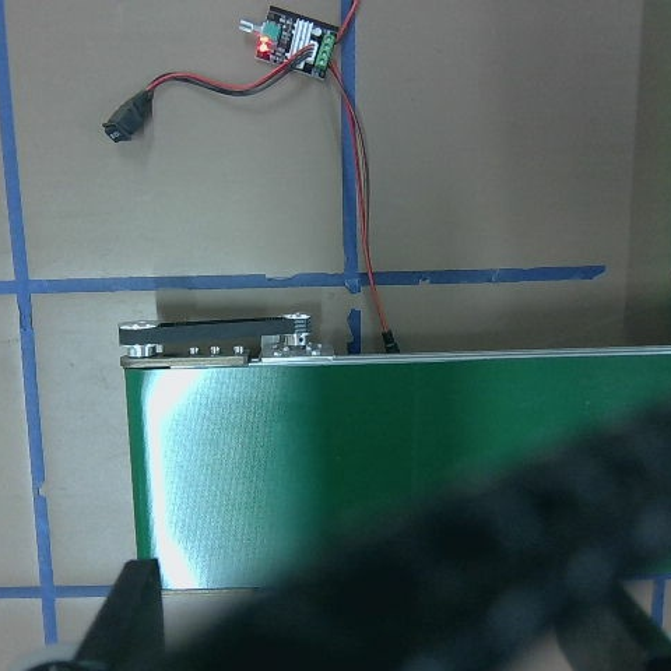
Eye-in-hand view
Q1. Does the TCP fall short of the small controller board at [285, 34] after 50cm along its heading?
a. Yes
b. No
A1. b.

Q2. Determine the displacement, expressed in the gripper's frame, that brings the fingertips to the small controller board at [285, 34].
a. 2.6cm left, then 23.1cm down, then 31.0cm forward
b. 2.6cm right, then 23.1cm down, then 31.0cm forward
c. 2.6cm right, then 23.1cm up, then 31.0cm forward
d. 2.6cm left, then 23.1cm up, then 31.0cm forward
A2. d.

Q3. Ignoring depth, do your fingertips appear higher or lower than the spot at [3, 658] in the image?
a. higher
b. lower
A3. a.

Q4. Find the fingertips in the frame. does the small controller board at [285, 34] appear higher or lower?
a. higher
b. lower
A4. a.

